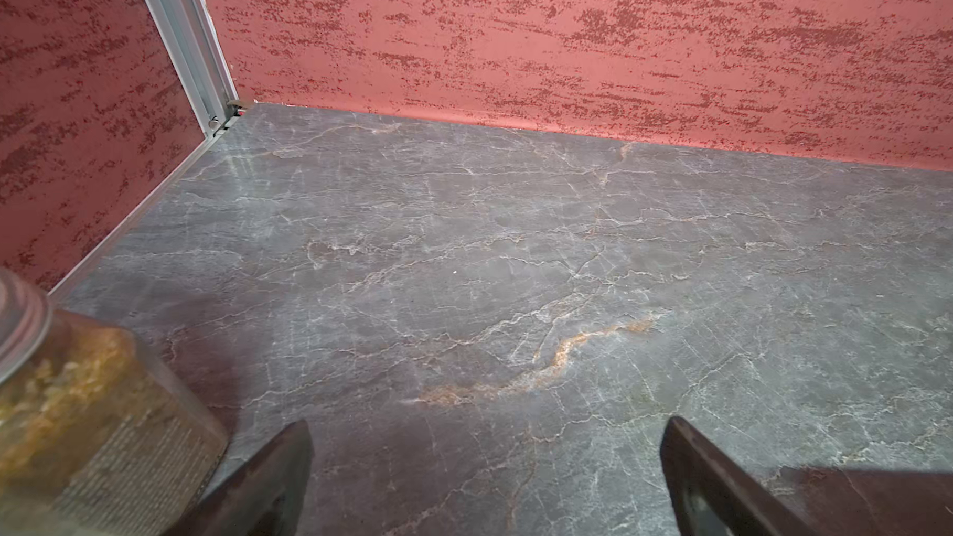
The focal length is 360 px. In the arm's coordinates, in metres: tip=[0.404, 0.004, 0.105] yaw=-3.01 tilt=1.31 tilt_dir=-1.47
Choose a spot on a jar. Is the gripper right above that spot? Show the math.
Jar: at (106, 445)
Going straight down, the gripper lands at: (458, 531)
Error right in the picture: about -0.115 m
Error up in the picture: about 0.007 m
Picture right, in the arm's axes = (cos(yaw), sin(yaw)) = (cos(-3.01), sin(-3.01)) = (-0.991, -0.131)
Picture up, in the arm's axes = (-sin(yaw), cos(yaw)) = (0.131, -0.991)
Move = error right * picture right + error up * picture up = -0.115 * (-0.991, -0.131) + 0.007 * (0.131, -0.991) = (0.115, 0.008) m
Target = tip + move = (0.404, 0.004) + (0.115, 0.008) = (0.519, 0.012) m
Length of the move = sqrt(0.115^2 + 0.008^2) = 0.115 m
Lined up (within 0.02 m)? 0.115 >= 0.02, so no
